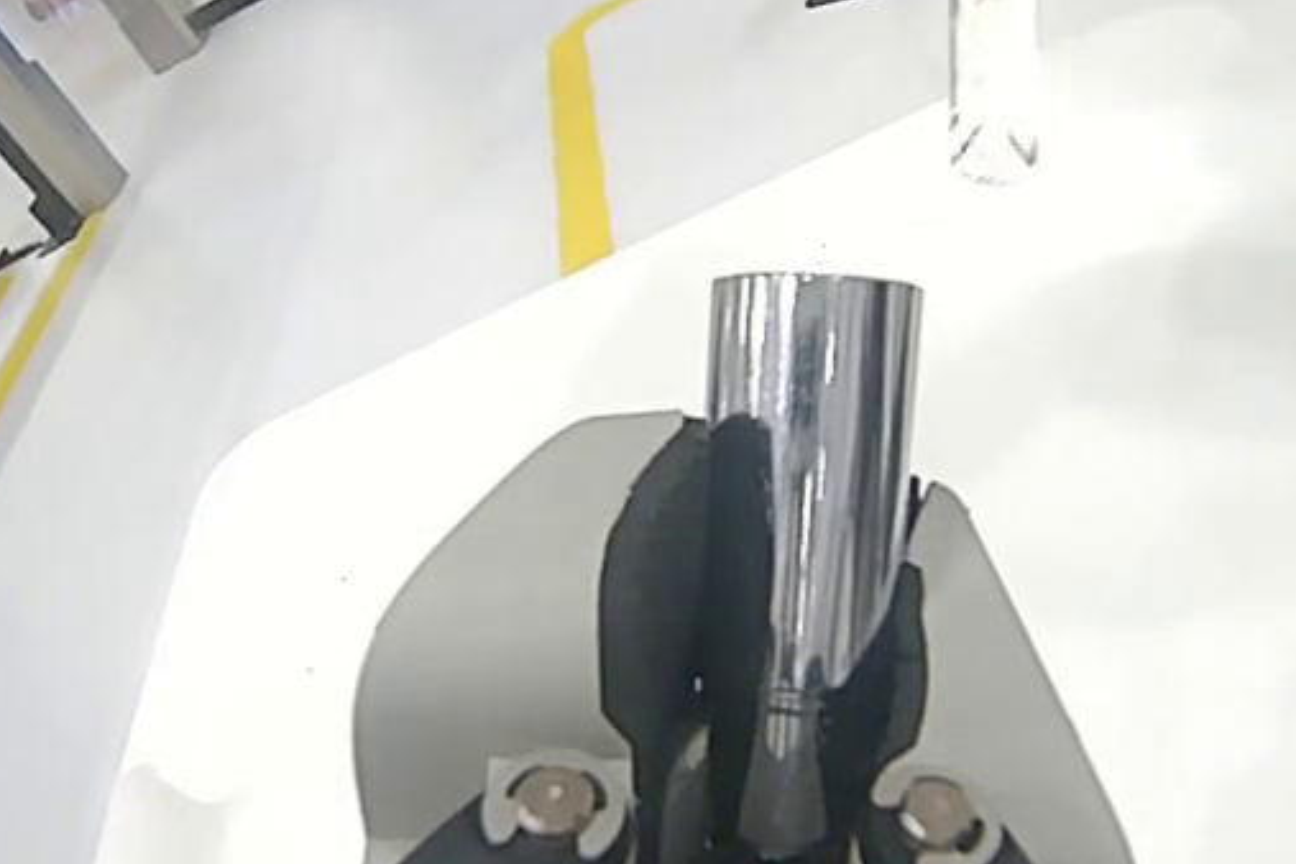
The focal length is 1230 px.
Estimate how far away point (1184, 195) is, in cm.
50.1
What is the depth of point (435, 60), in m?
3.317
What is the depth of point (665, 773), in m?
0.103
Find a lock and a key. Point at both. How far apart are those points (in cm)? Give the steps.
Lock: pixel (821, 435), depth ≈ 10.7 cm
Key: pixel (985, 37), depth ≈ 11.7 cm
Difference across the image ≈ 4.3 cm
Depth difference = 11.7 − 10.7 = 1.0 cm
Total distance = √(difference across the image² + depth difference²) = √(4.3² + 1.0²) = 4.4 cm
